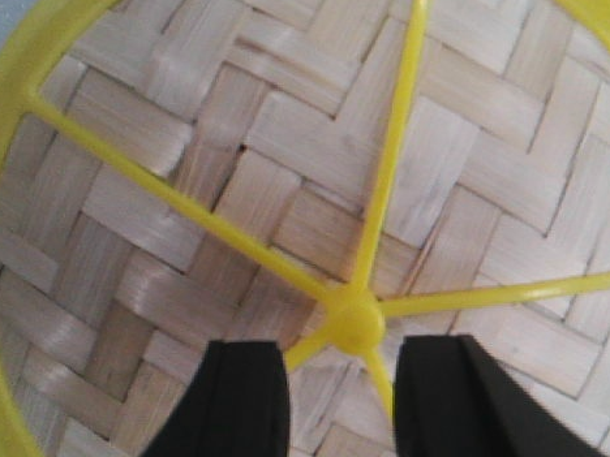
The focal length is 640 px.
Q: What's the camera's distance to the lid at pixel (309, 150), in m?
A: About 0.157 m.
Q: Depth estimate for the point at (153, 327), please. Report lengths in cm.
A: About 16.5 cm.
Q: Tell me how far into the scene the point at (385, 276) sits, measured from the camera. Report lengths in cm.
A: About 15.7 cm.
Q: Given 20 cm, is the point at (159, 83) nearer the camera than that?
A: Yes.
